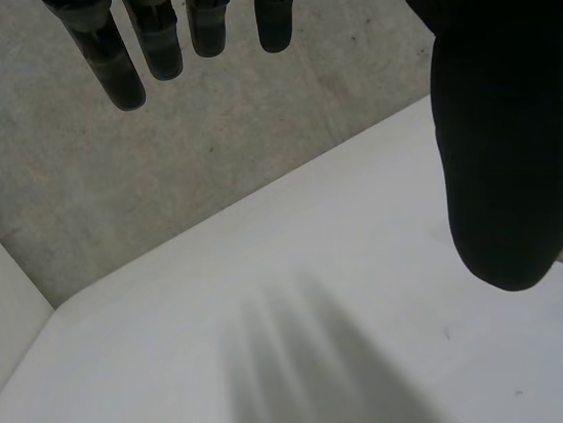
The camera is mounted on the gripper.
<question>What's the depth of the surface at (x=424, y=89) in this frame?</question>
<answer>It's 74.0 centimetres away.</answer>
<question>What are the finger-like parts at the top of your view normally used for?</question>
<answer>Gripping and holding things</answer>
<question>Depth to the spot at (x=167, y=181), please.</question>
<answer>About 67.8 centimetres from the camera.</answer>
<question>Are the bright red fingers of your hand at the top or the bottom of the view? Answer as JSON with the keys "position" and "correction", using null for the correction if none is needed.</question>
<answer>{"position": "top", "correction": "The fingers are black, not bright red."}</answer>
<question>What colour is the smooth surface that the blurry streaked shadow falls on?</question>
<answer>The smooth surface is white.</answer>
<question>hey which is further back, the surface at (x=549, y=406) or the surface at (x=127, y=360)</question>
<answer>The surface at (x=127, y=360), by depth.</answer>
